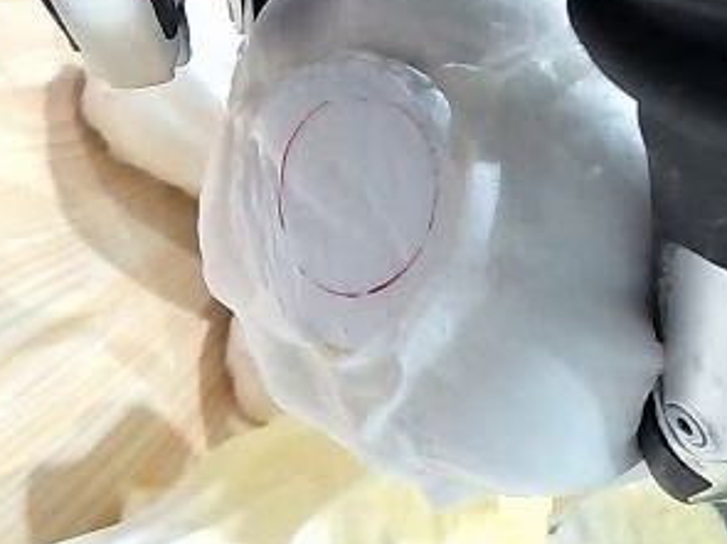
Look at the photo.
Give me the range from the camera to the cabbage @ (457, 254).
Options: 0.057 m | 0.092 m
0.092 m

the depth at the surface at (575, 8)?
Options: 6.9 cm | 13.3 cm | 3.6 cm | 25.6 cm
6.9 cm

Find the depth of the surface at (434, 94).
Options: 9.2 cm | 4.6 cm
9.2 cm

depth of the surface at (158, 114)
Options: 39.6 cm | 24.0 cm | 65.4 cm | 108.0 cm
24.0 cm

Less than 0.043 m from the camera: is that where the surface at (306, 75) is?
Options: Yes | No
No

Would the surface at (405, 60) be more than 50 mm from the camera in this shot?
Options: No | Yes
Yes

